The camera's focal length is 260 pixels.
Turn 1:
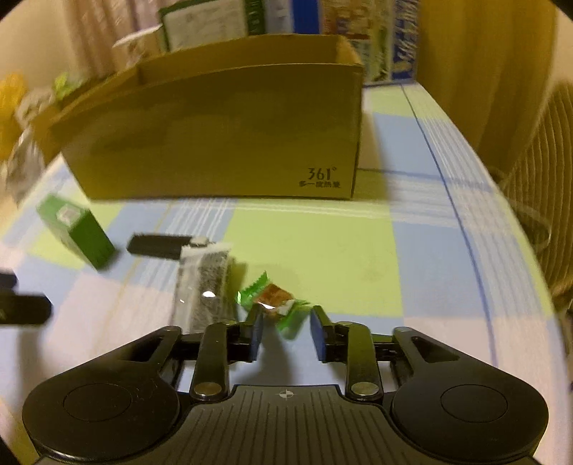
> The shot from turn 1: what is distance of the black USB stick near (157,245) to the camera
approx. 22.0 centimeters
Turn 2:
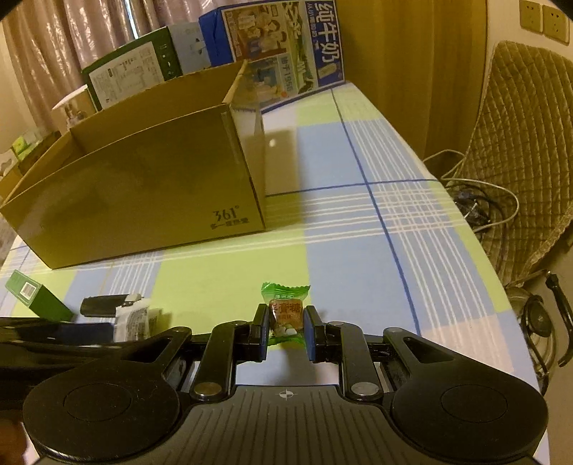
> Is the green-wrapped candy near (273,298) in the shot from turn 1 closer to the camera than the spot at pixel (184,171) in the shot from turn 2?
yes
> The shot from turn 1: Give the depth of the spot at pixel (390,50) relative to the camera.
approx. 41.3 centimeters
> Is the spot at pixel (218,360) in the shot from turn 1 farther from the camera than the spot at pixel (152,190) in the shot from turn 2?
no
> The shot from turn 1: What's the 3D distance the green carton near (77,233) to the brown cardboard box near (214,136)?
approx. 14.8 centimeters
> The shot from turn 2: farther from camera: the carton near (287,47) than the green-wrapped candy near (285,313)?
yes
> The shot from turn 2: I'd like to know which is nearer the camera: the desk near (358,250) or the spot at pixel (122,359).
the spot at pixel (122,359)
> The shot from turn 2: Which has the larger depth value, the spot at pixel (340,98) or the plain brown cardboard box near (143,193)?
the spot at pixel (340,98)
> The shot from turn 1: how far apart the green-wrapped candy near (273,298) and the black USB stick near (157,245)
approx. 13.2 centimeters
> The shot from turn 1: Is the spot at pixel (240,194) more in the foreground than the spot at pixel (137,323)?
no
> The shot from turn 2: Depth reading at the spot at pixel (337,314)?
approx. 19.0 centimeters
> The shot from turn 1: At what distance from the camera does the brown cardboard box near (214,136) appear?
approx. 20.7 centimeters
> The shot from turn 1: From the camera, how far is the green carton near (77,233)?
approx. 18.1 centimeters
